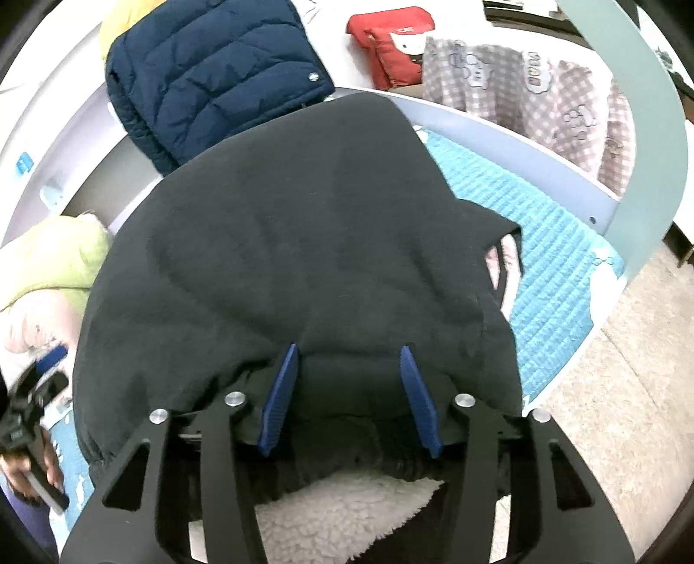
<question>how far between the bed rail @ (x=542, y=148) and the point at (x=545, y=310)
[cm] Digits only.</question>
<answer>30.4</answer>
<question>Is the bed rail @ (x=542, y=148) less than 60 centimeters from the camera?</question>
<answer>Yep.</answer>
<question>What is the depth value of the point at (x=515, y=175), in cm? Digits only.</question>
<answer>41.4</answer>
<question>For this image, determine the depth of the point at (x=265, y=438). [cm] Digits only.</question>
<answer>6.2</answer>
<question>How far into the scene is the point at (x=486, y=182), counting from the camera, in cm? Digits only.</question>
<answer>41.9</answer>
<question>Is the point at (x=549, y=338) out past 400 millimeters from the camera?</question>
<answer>Nope.</answer>
